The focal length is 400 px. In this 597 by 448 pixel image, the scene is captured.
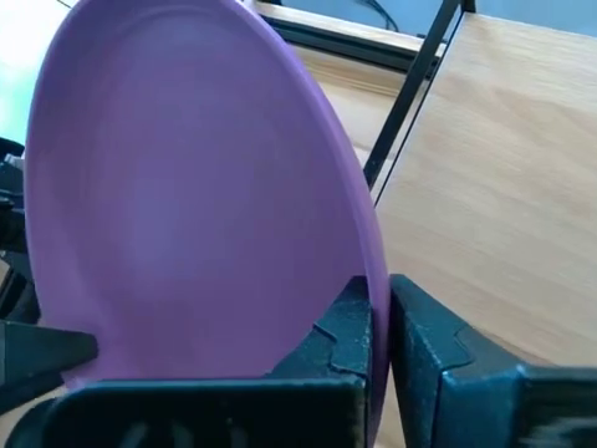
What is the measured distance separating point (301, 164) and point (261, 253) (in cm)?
3.9

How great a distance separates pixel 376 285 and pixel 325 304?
0.042 metres

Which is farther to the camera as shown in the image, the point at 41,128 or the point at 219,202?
the point at 41,128

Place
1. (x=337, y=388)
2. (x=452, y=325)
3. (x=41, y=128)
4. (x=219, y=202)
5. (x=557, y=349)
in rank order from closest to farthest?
(x=337, y=388), (x=452, y=325), (x=219, y=202), (x=41, y=128), (x=557, y=349)

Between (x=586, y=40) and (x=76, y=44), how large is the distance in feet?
0.926

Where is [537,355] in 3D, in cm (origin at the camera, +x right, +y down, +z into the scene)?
(13.9, 7.7, 22.1)

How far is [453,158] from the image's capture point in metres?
0.261

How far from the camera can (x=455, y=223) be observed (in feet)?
0.830

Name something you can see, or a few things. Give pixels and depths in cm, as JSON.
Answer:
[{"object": "shelf board", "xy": [557, 162], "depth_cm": 23.3}]

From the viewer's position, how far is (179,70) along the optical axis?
15.0 cm

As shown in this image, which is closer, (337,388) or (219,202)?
(337,388)

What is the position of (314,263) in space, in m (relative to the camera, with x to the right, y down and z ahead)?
(0.005, 0.012, 0.129)

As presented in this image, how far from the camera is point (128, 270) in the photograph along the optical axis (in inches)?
7.66

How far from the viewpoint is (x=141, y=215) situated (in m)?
0.185

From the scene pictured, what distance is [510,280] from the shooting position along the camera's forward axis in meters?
0.233

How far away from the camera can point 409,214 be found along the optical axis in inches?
10.51

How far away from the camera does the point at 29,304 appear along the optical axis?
1.964ft

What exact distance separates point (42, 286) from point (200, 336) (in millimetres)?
88
